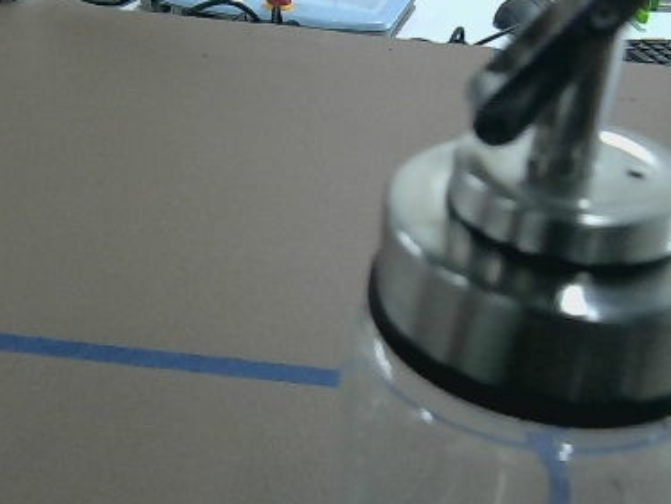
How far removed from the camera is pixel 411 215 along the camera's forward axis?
0.377 ft

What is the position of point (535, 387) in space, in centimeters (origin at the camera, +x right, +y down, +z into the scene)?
(2.6, 1.7, 10.6)

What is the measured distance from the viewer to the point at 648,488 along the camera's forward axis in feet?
0.389

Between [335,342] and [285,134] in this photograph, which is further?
[285,134]

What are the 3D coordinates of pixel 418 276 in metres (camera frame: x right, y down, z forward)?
(0.011, 0.003, 0.110)

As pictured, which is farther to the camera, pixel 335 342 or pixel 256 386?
pixel 335 342

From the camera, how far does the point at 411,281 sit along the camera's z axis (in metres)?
0.112

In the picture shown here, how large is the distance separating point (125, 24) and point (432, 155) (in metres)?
0.566

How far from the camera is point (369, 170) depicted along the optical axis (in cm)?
47.3

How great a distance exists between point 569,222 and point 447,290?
0.018 m

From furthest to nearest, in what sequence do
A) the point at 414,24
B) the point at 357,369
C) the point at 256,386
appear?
the point at 414,24, the point at 256,386, the point at 357,369

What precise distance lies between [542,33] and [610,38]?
0.011 m

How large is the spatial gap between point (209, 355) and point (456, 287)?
23.8 cm

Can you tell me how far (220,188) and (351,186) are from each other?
0.071 metres

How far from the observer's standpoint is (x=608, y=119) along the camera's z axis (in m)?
0.555

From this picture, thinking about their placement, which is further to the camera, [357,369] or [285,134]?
[285,134]

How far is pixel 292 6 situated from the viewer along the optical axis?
0.926 meters

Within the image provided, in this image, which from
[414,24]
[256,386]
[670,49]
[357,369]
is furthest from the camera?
[414,24]

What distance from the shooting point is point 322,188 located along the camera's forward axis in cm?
45.1

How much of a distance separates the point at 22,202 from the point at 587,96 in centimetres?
36.6

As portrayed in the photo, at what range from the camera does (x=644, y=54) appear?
91.1cm

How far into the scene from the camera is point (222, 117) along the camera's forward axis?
0.516 m

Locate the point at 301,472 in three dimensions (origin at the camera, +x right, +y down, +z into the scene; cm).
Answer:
(-1.2, 7.6, 28.5)
